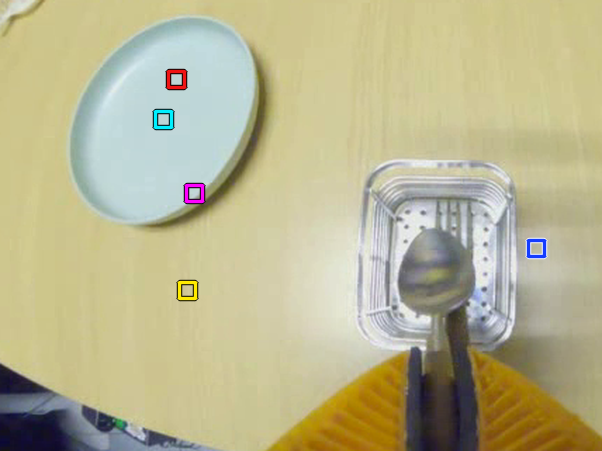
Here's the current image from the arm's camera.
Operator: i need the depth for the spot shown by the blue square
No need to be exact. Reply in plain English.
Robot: Depth: 11 in.
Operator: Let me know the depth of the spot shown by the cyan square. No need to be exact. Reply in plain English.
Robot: The spot shown by the cyan square sits about 16 in away.
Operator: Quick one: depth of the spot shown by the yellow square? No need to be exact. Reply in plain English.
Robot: Approximately 15 in.
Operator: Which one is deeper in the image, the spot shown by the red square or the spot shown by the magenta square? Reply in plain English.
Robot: The spot shown by the red square is farther.
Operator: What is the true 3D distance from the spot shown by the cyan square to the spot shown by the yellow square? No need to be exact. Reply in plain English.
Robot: Looks like 7 in.
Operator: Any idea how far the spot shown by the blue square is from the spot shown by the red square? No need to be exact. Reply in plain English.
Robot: Best guess: 14 in.
